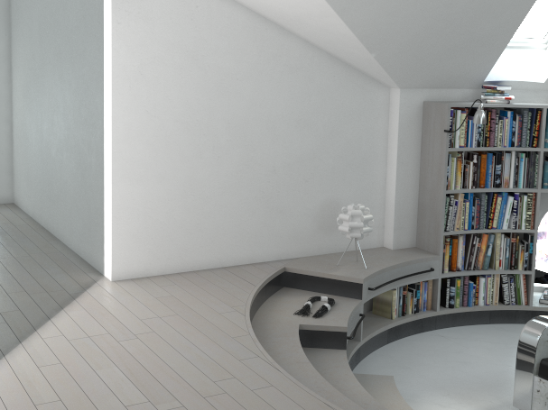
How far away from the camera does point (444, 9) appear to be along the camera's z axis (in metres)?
5.87

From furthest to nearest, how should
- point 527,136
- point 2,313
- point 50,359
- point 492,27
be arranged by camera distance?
1. point 527,136
2. point 492,27
3. point 2,313
4. point 50,359

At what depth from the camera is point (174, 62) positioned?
240 inches

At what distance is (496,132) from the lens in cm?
721

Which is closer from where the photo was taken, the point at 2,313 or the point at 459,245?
the point at 2,313

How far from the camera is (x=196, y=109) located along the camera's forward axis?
626cm

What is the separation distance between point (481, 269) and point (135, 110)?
3.55 meters

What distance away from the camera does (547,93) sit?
7.46 meters

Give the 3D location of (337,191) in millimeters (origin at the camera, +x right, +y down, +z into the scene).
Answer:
(559, -122, 7082)

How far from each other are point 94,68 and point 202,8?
97 centimetres

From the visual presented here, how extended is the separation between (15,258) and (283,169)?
236 cm

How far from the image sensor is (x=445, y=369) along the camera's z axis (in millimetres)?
6428

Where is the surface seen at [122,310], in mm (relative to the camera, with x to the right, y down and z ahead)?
(-1033, 717, 5519)

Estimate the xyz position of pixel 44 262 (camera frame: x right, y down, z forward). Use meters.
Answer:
(-1.89, 0.47, 6.64)

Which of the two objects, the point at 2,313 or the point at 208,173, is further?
the point at 208,173

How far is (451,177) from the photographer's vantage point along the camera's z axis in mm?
7141

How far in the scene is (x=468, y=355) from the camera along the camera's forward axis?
674cm

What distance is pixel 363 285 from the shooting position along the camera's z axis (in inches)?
253

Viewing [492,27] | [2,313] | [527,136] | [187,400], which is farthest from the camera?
[527,136]

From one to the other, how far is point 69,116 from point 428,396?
12.2 ft

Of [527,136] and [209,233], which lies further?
[527,136]

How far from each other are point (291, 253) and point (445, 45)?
219 cm

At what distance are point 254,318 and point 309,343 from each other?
44 centimetres
